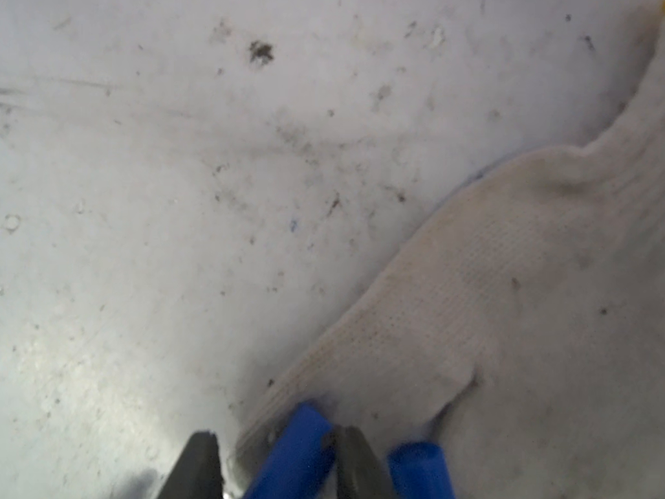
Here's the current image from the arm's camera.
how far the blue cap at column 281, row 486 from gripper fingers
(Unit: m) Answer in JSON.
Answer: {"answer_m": 0.008}
